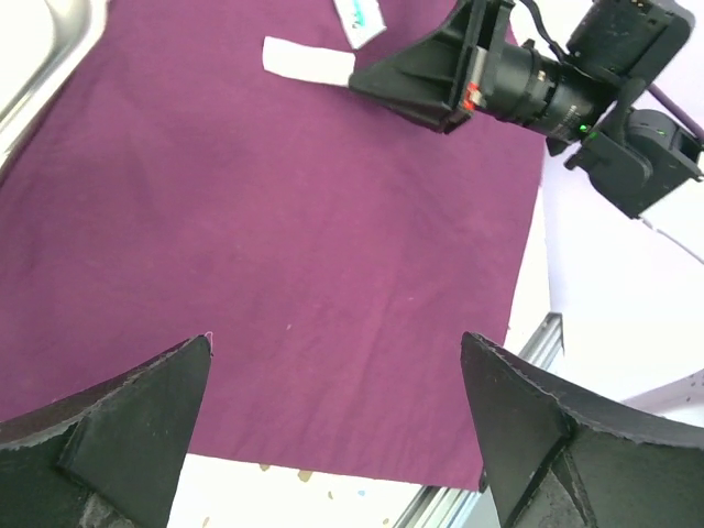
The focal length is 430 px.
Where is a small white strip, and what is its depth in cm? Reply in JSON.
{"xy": [289, 59], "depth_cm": 31.7}
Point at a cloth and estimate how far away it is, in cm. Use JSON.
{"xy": [196, 191], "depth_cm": 27.1}
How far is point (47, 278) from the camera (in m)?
0.214
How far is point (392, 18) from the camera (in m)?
0.403
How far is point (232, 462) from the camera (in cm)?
30.4
